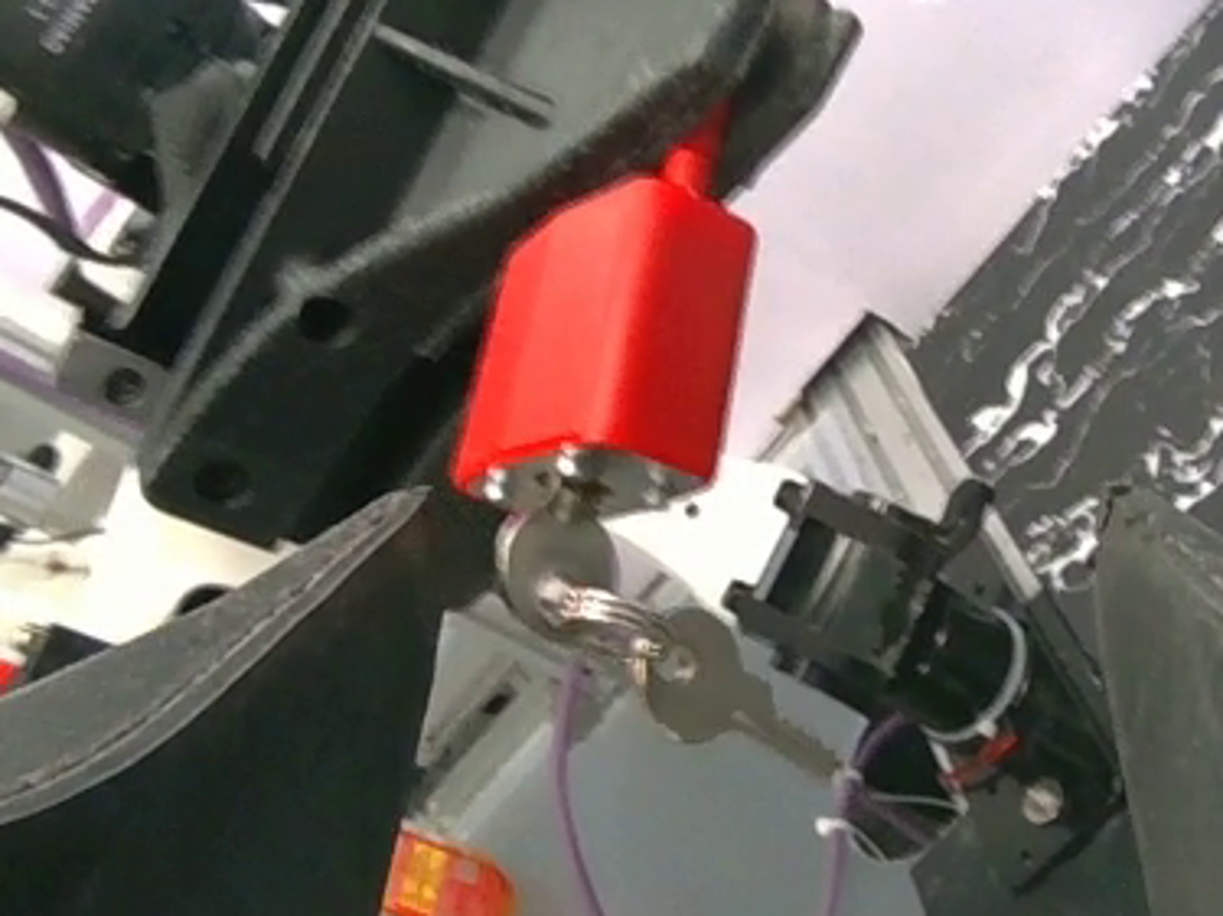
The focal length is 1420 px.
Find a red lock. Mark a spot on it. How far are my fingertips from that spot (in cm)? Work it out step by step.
Where the fingertips would meet: at (710, 501), depth ~ 14.9 cm
Red lock: at (604, 376), depth ~ 14.0 cm
Ahead = object depth - fingertip depth = 14.0 - 14.9 = -0.9 cm
Right of the fingertips ~ -1.0 cm
Down from the fingertips ~ -1.3 cm
Distance = sqrt(ahead**2 + right**2 + down**2) = sqrt((-0.9)**2 + (-1.0)**2 + (-1.3)**2) = 1.9 cm
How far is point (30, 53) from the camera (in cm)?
25.5
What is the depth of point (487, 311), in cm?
19.2
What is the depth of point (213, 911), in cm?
8.8
